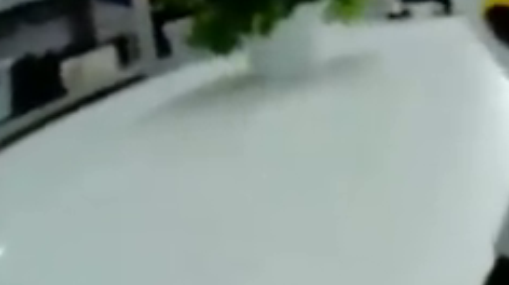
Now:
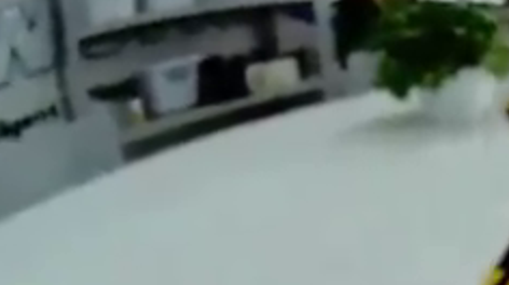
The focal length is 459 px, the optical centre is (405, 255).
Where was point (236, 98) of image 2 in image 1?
[52, 100]
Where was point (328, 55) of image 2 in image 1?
[148, 36]
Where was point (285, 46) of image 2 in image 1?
[103, 34]
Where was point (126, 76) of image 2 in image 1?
out of view
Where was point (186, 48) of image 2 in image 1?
out of view
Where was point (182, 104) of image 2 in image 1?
out of view
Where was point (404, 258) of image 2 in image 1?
out of view
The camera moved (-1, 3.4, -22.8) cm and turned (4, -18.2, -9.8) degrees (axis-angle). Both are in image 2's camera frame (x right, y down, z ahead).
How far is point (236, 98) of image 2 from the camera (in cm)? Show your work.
Match in image 1: (52, 100)
Lens distortion: too large to triangulate
Estimated depth ≈ 225.9 cm
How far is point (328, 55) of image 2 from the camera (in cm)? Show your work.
Match in image 1: (148, 36)
Lens distortion: too large to triangulate
Estimated depth ≈ 251.2 cm
